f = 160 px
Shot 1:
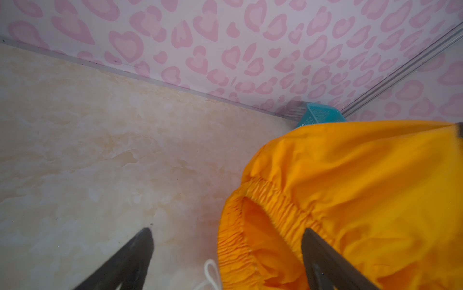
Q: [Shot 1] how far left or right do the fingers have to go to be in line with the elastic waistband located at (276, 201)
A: 2.2 inches to the right
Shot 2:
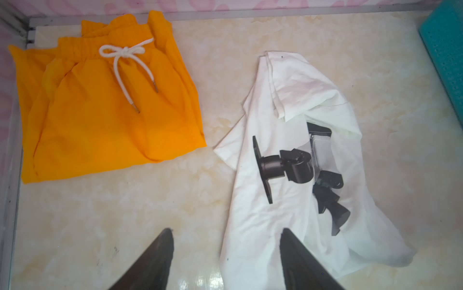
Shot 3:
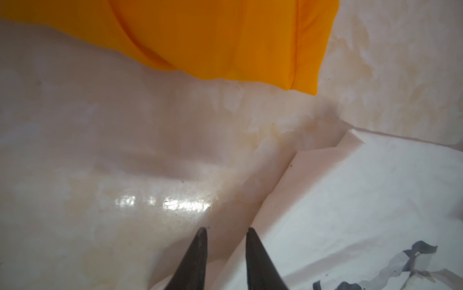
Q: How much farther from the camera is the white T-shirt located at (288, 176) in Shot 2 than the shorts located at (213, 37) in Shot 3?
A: 8.8 inches
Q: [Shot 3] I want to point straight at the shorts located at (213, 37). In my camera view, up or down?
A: up
